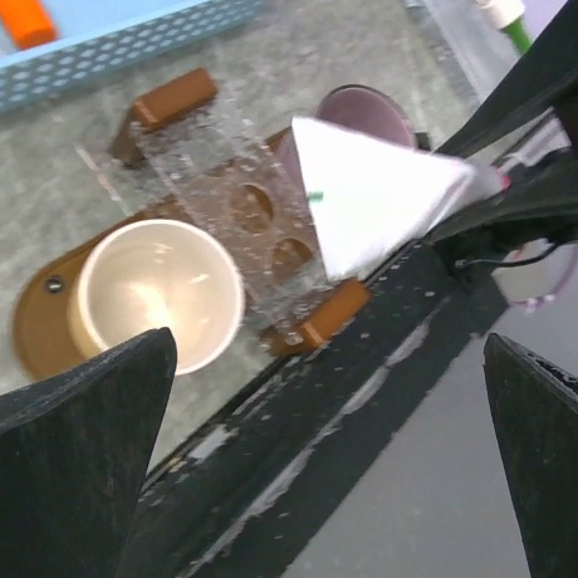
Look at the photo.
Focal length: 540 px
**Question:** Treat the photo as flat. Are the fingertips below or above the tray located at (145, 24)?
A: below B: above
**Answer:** A

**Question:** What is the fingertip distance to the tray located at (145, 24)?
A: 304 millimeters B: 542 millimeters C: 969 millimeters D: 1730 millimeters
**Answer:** A

